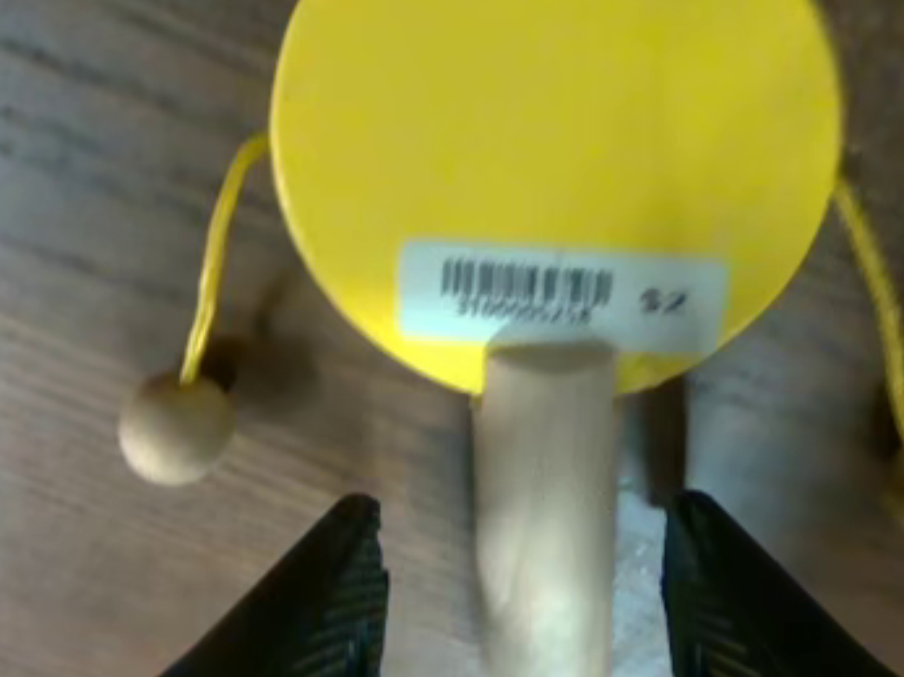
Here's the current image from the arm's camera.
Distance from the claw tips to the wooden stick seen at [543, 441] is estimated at 23 millimeters.
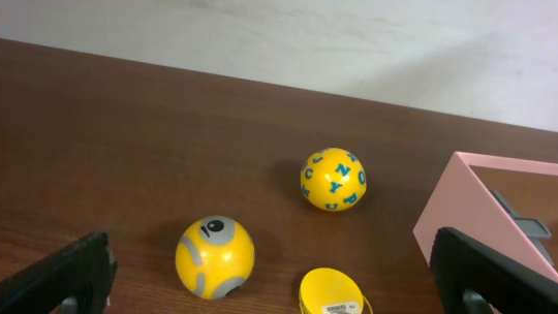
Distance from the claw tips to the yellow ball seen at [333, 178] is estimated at 230 millimeters.
